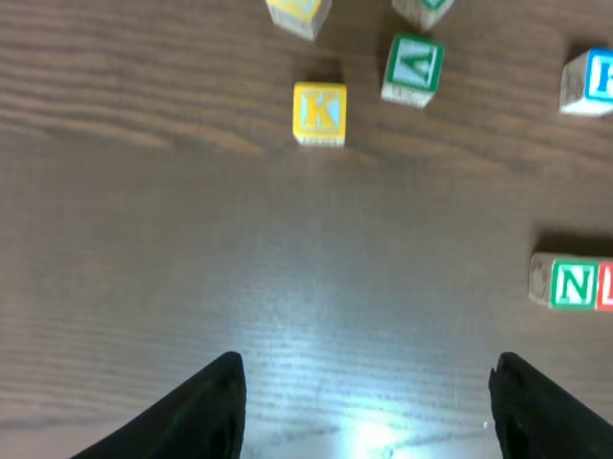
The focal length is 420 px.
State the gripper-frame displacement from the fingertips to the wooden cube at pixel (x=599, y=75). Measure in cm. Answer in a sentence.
It's 14.0 cm right, 4.7 cm up and 19.2 cm forward.
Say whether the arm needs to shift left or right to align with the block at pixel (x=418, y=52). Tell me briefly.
Easy: right.
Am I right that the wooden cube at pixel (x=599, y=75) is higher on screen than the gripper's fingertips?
Yes.
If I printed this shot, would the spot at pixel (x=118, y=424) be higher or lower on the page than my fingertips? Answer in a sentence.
The spot at pixel (x=118, y=424) is lower in the shot.
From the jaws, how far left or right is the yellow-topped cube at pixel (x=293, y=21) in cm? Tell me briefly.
Approximately 4.3 cm left.
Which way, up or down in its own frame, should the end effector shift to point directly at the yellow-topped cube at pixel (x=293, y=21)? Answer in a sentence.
In the end effector's frame, the vertical direction toward the yellow-topped cube at pixel (x=293, y=21) is up.
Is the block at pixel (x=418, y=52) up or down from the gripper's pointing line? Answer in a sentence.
In the tool frame, the vertical direction toward the block at pixel (x=418, y=52) is up.
